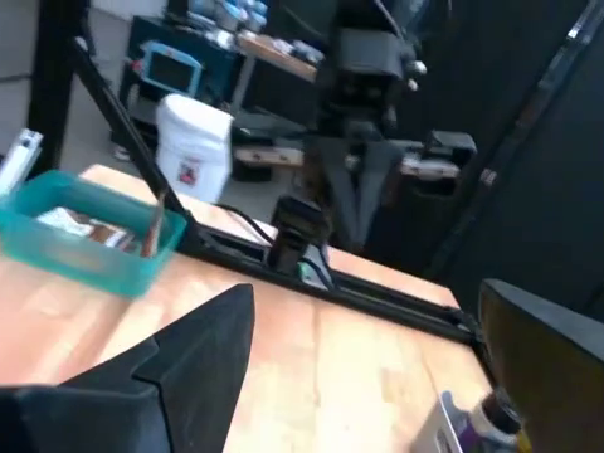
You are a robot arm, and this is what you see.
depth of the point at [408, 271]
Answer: ~1.454 m.
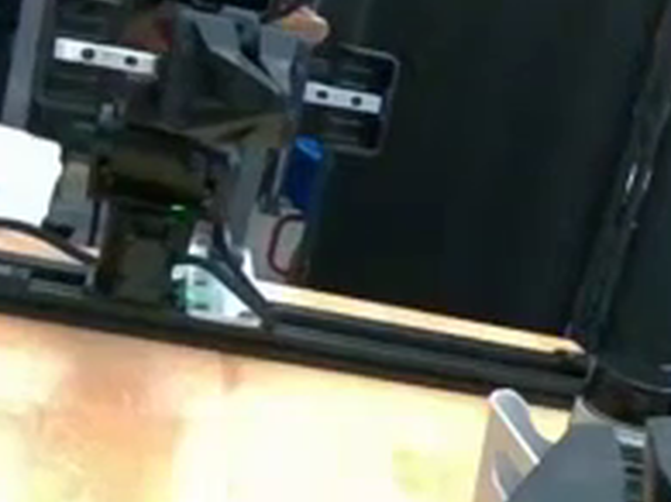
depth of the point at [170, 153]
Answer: ~0.720 m.
